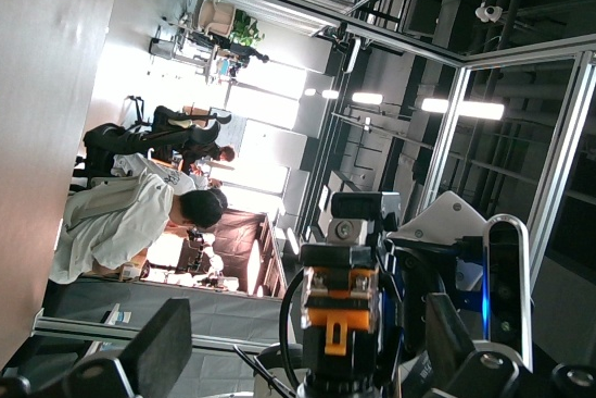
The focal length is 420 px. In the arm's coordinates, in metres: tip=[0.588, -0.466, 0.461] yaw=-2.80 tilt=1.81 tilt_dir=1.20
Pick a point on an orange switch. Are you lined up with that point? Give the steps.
Orange switch: pixel (352, 311)
Spot straight below the gripper: left of the picture
Gap right in the picture: about -0.086 m, ignoring height (the point only appears right of the landing spot because of the viewpoint)
Gap up in the picture: about -0.036 m
Picture right, in the arm's axes = (cos(yaw), sin(yaw)) = (cos(-2.80), sin(-2.80)) = (-0.942, -0.335)
Picture up, in the arm's axes = (-sin(yaw), cos(yaw)) = (0.335, -0.942)
Move = gap right * picture right + gap up * picture up = -0.086 * (-0.942, -0.335) + (-0.036) * (0.335, -0.942) = (0.069, 0.063) m
Goal = tip + move = (0.588, -0.466) + (0.069, 0.063) = (0.657, -0.403) m
Distance to move = sqrt(0.069^2 + 0.063^2) = 0.093 m
Lined up (within 0.02 m)? 0.093 >= 0.02, so no
